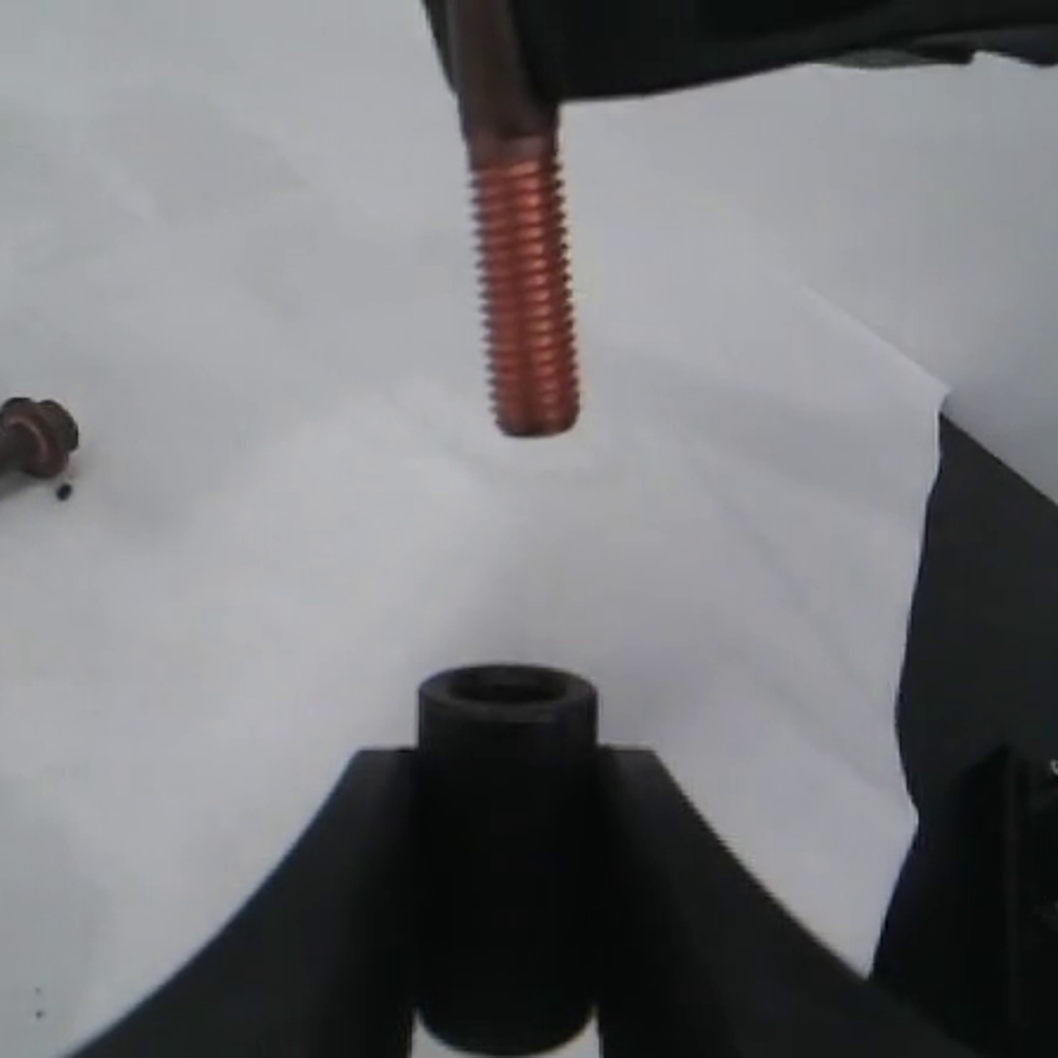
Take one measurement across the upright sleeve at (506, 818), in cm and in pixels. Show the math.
Actual size ≈ 3.6 cm
Endpoints: (506, 666), (506, 1056)
Size in pixels = 1056 − 666 = 390 px
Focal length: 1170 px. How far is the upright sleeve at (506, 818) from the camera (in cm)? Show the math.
Distance = focal length × actual size / size in pixels = 1170 × 3.6 / 390 = 10.8 cm
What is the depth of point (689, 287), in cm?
55.8
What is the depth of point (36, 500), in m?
0.270
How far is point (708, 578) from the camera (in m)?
0.398
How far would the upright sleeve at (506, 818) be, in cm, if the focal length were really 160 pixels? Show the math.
Distance = focal length × actual size / size in pixels = 160 × 3.6 / 390 = 1.5 cm
